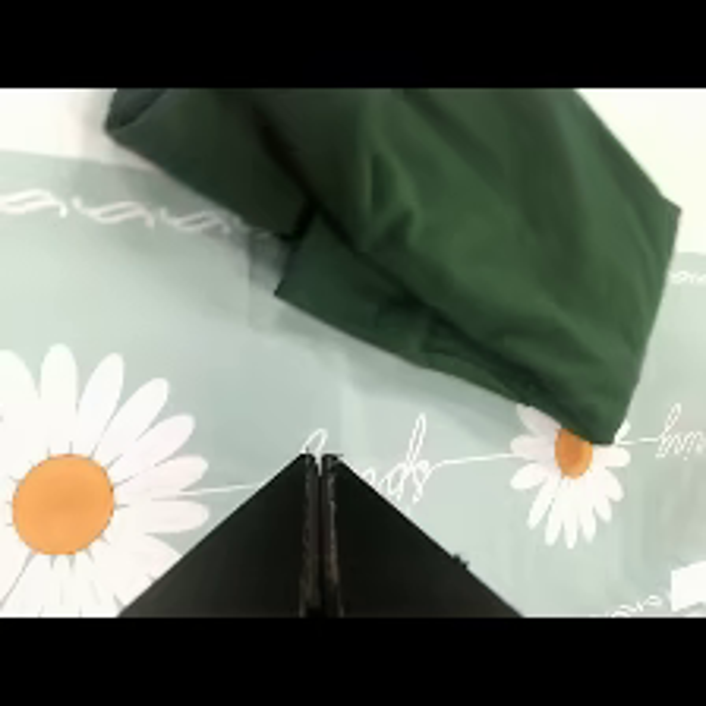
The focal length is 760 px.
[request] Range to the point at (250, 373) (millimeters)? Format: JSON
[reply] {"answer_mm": 332}
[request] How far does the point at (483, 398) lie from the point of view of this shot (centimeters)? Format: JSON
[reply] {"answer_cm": 42.1}
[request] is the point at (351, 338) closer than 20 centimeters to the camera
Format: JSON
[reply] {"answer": false}
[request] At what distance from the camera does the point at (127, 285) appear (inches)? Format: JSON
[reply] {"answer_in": 11.8}
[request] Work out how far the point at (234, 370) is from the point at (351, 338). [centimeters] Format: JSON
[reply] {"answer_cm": 6.6}
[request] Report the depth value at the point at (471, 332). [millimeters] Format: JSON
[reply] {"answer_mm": 385}
